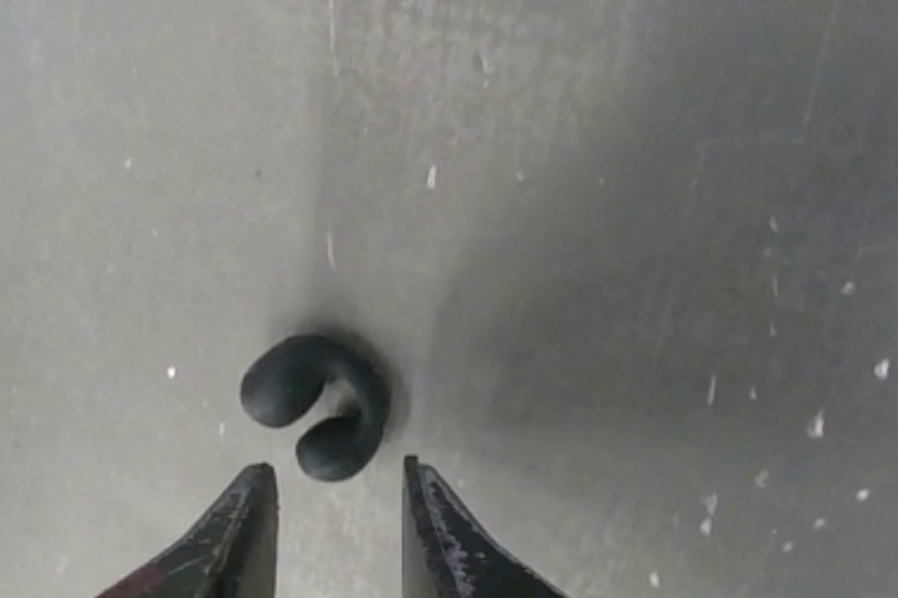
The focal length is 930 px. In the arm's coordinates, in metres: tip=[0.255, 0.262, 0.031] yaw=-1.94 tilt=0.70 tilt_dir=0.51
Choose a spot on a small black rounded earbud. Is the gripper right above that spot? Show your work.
Small black rounded earbud: pixel (287, 379)
Where the gripper would land: (385, 445)
Error right in the picture ~ -0.018 m
Error up in the picture ~ 0.009 m
Picture right, in the arm's axes = (cos(yaw), sin(yaw)) = (cos(-1.94), sin(-1.94)) = (-0.361, -0.933)
Picture up, in the arm's axes = (-sin(yaw), cos(yaw)) = (0.933, -0.361)
Move = error right * picture right + error up * picture up = -0.018 * (-0.361, -0.933) + 0.009 * (0.933, -0.361) = (0.015, 0.014) m
New position = tip + move = (0.255, 0.262) + (0.015, 0.014) = (0.270, 0.276) m
Distance to move = sqrt(0.015**2 + 0.014**2) = 0.021 m
Lined up (within 0.02 m)? 0.021 >= 0.02, so no
